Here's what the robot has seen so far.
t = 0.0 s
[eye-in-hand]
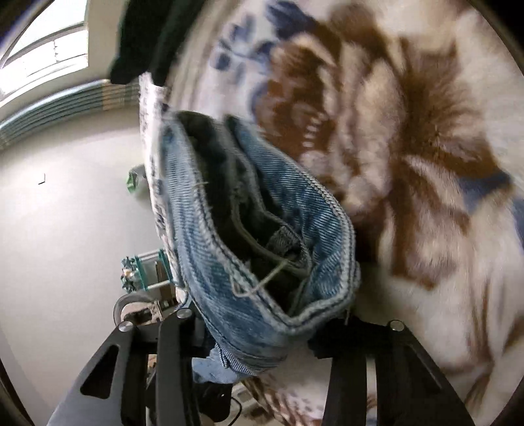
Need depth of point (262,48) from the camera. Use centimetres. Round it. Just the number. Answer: 9
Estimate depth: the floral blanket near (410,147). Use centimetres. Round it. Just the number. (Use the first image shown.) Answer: 6
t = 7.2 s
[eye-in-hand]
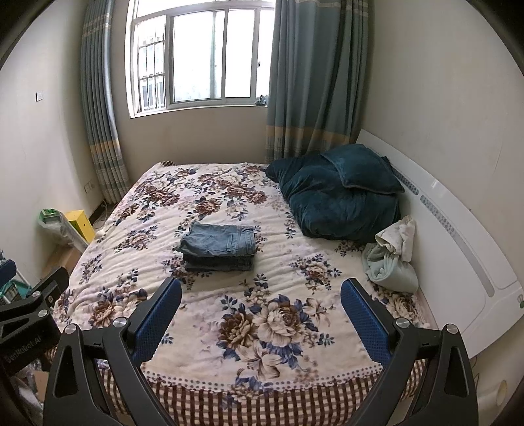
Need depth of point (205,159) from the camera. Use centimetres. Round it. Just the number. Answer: 188
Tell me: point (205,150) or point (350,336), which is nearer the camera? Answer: point (350,336)
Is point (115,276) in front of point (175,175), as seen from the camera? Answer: Yes.
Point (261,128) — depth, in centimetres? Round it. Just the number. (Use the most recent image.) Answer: 169
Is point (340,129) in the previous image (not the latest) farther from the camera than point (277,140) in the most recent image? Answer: No.
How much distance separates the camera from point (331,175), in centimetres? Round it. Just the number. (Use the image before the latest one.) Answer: 9
